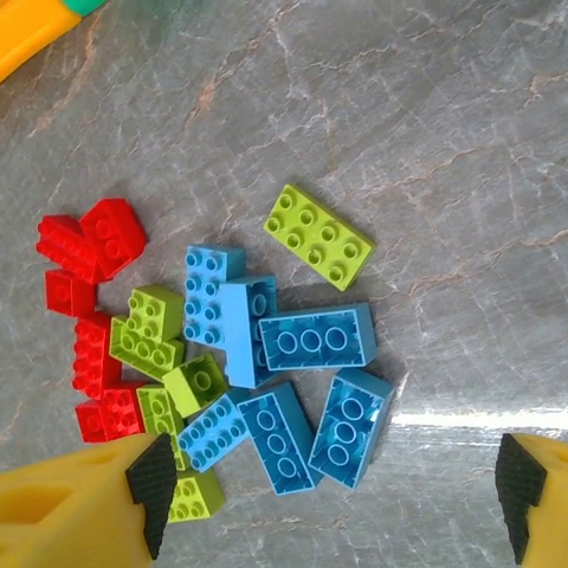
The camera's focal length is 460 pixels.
Suppose the blue lego located at (357, 402) leans over sideways onto the light blue brick located at (215, 431). Which side of the blue lego located at (357, 402) should be propped, left or right, camera's view?
=> left
In a mirrored, selfie-style preview of this shot, which way from the light blue brick located at (215, 431) is the blue lego located at (357, 402): left or right?
=> left
